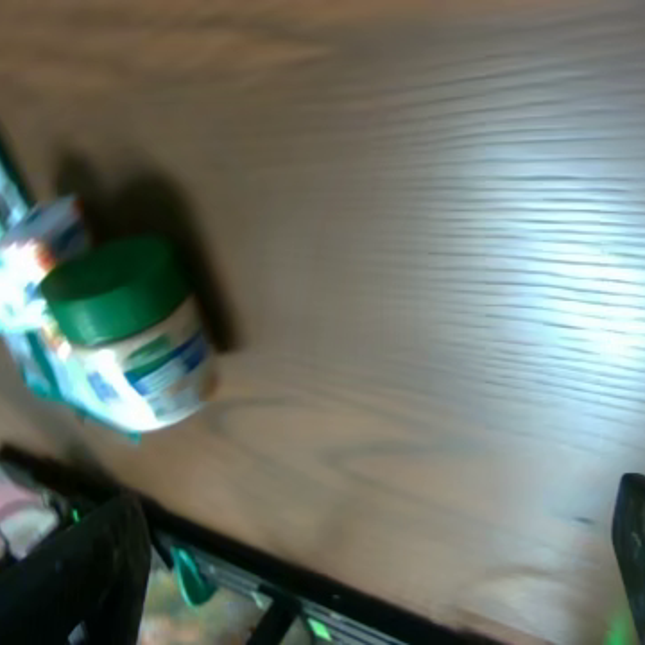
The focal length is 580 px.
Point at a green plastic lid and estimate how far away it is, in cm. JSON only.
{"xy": [113, 289], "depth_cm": 26.0}
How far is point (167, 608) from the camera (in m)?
0.598
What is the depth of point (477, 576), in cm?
34.7
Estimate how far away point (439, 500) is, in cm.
32.0
